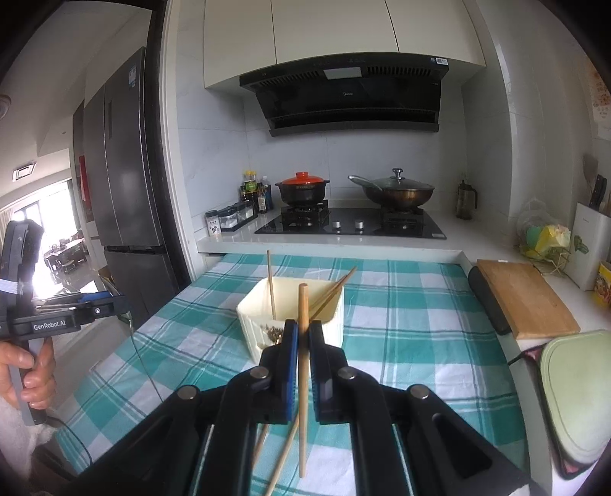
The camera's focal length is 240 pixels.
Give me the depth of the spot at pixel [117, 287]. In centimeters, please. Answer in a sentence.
It's roughly 137.1 centimetres from the lens.
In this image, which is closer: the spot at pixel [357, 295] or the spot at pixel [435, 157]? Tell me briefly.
Going with the spot at pixel [357, 295].
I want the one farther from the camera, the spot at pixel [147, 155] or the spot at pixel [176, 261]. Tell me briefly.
Looks like the spot at pixel [176, 261].
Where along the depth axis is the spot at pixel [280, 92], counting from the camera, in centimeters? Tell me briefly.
Close to 90.6 centimetres.
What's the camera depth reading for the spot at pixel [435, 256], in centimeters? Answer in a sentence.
That's 67.2 centimetres.
